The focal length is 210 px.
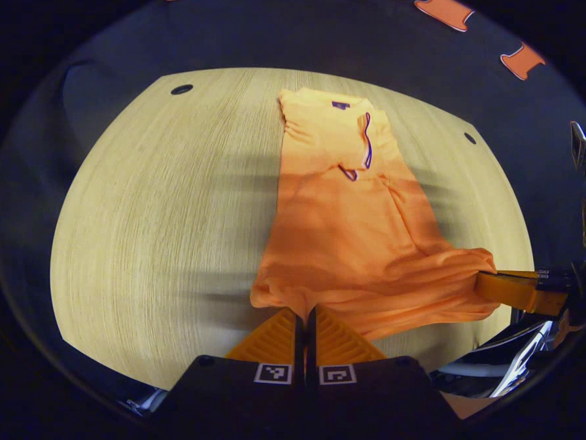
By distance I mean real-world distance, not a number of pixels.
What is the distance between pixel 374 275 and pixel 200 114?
0.454 m

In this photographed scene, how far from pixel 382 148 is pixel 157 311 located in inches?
18.01

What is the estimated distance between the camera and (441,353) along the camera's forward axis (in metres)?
0.187

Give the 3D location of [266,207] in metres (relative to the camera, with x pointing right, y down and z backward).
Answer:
(-0.034, -0.018, -0.267)

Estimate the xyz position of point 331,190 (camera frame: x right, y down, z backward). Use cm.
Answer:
(5.3, -4.6, -28.6)

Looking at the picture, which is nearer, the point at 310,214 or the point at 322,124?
the point at 310,214

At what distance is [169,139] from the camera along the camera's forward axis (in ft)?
1.043

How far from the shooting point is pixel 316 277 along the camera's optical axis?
22.5 cm

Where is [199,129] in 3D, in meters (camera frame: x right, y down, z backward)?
(-0.177, -0.190, -0.332)

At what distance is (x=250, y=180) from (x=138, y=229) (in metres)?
0.177

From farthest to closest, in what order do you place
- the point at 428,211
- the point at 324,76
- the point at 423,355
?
the point at 324,76, the point at 428,211, the point at 423,355

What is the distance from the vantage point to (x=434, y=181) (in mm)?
338

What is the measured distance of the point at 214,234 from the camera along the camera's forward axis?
241 mm

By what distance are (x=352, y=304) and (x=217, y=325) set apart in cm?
14.9

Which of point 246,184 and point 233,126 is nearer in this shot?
point 246,184

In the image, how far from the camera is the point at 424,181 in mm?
332

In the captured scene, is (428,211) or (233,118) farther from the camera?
(233,118)

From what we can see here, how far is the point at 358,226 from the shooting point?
26.4cm

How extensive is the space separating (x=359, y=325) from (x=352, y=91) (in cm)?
60.2

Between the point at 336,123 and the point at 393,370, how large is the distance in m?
0.417

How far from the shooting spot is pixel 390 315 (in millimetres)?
174

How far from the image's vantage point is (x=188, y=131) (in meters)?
0.328

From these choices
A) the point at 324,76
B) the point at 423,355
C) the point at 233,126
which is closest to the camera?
the point at 423,355
